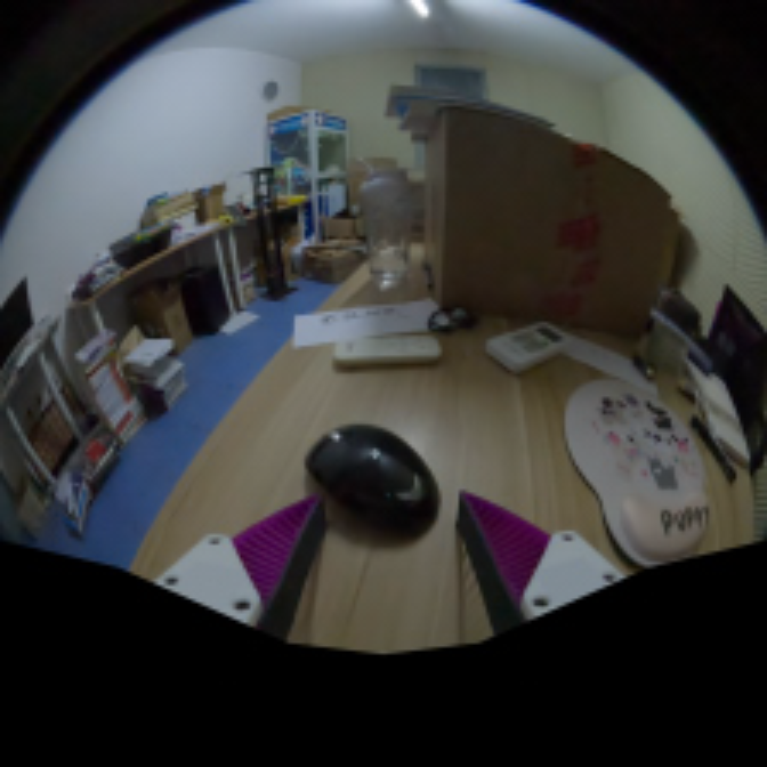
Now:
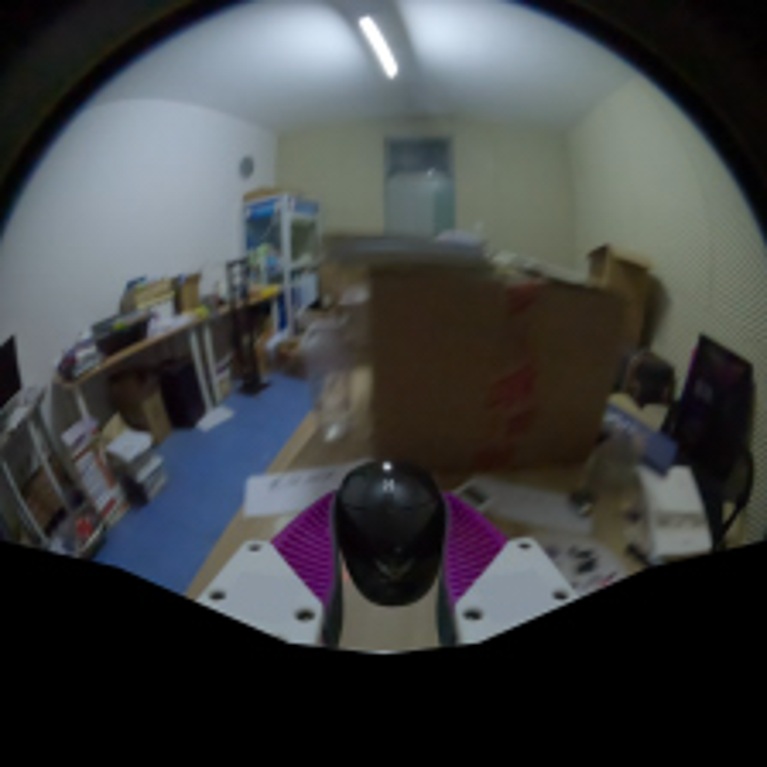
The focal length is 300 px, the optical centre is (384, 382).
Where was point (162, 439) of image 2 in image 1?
[183, 348]
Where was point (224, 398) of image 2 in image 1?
[248, 304]
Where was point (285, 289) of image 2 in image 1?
[313, 198]
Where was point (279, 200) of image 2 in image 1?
[305, 116]
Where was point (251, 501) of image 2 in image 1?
[300, 335]
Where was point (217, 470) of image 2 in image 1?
[241, 370]
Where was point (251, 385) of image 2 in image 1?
[276, 290]
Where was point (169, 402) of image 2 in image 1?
[191, 309]
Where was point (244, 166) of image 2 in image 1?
[268, 89]
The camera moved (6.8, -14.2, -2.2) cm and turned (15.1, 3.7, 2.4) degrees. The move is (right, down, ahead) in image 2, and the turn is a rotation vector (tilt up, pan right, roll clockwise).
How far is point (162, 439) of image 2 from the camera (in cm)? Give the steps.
Same point in image 1: (183, 348)
Lens distortion: too large to triangulate
Depth ≈ 170.6 cm
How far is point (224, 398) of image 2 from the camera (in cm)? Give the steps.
Same point in image 1: (248, 304)
Lens distortion: too large to triangulate
Depth ≈ 231.4 cm
